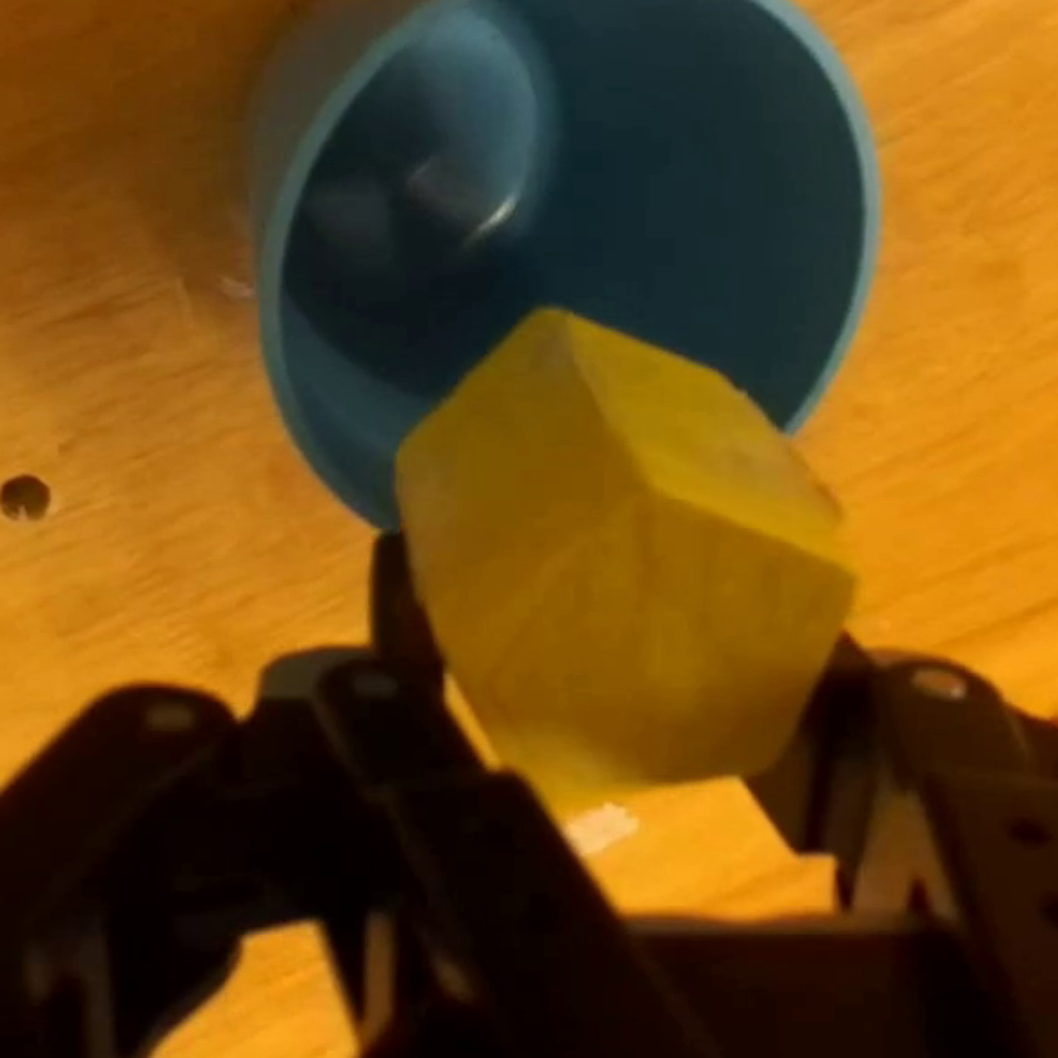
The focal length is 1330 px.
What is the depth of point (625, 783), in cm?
13.0
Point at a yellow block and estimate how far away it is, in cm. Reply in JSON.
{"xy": [632, 568], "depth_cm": 12.2}
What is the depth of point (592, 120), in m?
0.215
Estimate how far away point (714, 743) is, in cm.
12.9
